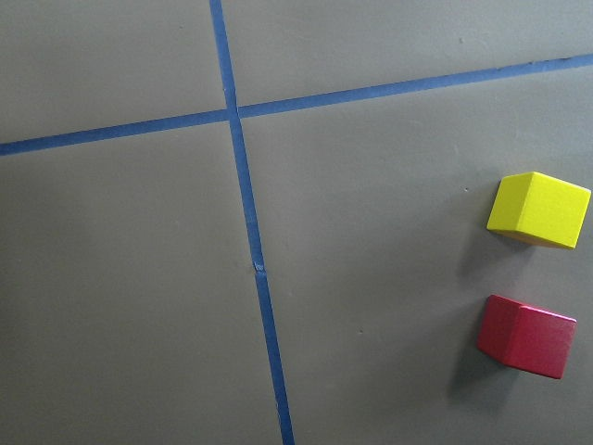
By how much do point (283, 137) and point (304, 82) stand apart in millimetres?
50

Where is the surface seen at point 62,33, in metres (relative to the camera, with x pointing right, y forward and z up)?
(-0.194, 0.355, 0.158)

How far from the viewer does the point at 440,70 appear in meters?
0.374

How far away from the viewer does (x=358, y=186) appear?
1.216 feet

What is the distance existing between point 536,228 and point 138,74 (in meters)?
0.341

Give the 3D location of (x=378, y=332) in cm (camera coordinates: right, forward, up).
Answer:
(7.0, 37.2, -9.3)

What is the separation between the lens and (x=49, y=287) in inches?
14.06

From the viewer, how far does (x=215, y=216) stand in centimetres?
36.4

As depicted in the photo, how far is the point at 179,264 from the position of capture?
363 millimetres

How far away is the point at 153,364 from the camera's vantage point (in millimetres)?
362

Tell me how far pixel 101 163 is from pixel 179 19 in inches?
5.41

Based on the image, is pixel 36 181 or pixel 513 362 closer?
pixel 513 362

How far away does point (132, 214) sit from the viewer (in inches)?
14.19

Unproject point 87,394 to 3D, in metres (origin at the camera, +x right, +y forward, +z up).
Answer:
(-0.175, 0.360, -0.142)

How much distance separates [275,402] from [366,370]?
0.083 meters

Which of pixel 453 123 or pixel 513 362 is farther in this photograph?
pixel 453 123

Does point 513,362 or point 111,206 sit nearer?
point 513,362

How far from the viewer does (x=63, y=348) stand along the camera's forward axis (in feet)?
1.175

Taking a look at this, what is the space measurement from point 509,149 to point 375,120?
121 mm

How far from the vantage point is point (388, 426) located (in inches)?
14.71

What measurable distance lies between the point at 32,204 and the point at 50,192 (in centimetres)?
1.8
